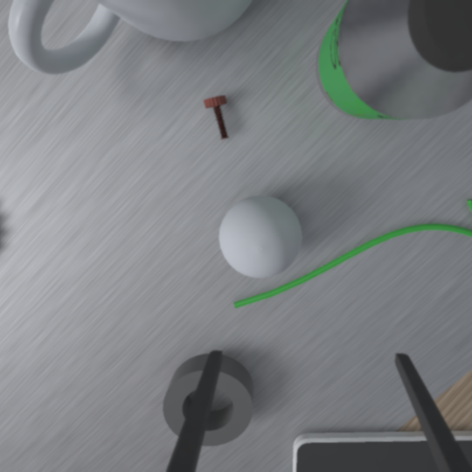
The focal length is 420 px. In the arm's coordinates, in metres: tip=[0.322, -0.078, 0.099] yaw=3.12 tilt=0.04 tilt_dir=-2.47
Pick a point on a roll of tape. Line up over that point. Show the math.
Roll of tape: at (221, 419)
Going straight down, the gripper lands at: (292, 251)
Offset right in the picture: about -0.043 m
Offset up in the picture: about -0.112 m
Picture right, in the arm's axes = (cos(yaw), sin(yaw)) = (cos(3.12), sin(3.12)) = (-1.000, 0.022)
Picture up, in the arm's axes = (-sin(yaw), cos(yaw)) = (-0.022, -1.000)
Move = offset right * picture right + offset up * picture up = -0.043 * (-1.000, 0.022) + (-0.112) * (-0.022, -1.000) = (0.045, 0.111) m
Goal = tip + move = (0.322, -0.078) + (0.045, 0.111) = (0.367, 0.033) m
Distance to move = sqrt(0.045^2 + 0.111^2) = 0.120 m
Lined up before the move (within 0.02 m)? 0.120 >= 0.02, so no
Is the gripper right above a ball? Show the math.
Ball: at (260, 236)
Going straight down, the gripper lands at: (292, 251)
Offset right in the picture: about -0.017 m
Offset up in the picture: about 0.023 m
Picture right, in the arm's axes = (cos(yaw), sin(yaw)) = (cos(3.12), sin(3.12)) = (-1.000, 0.022)
Picture up, in the arm's axes = (-sin(yaw), cos(yaw)) = (-0.022, -1.000)
Move = offset right * picture right + offset up * picture up = -0.017 * (-1.000, 0.022) + 0.023 * (-0.022, -1.000) = (0.016, -0.023) m
Goal = tip + move = (0.322, -0.078) + (0.016, -0.023) = (0.338, -0.101) m
Distance to move = sqrt(0.016^2 + (-0.023)^2) = 0.028 m
Lined up (within 0.02 m)? 0.028 >= 0.02, so no
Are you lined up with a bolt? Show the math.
Bolt: at (218, 112)
Going straight down, the gripper lands at: (292, 251)
Offset right in the picture: about -0.042 m
Offset up in the picture: about 0.080 m
Picture right, in the arm's axes = (cos(yaw), sin(yaw)) = (cos(3.12), sin(3.12)) = (-1.000, 0.022)
Picture up, in the arm's axes = (-sin(yaw), cos(yaw)) = (-0.022, -1.000)
Move = offset right * picture right + offset up * picture up = -0.042 * (-1.000, 0.022) + 0.080 * (-0.022, -1.000) = (0.040, -0.081) m
Goal = tip + move = (0.322, -0.078) + (0.040, -0.081) = (0.362, -0.159) m
Distance to move = sqrt(0.040^2 + (-0.081)^2) = 0.090 m
Lined up (within 0.02 m)? 0.090 >= 0.02, so no
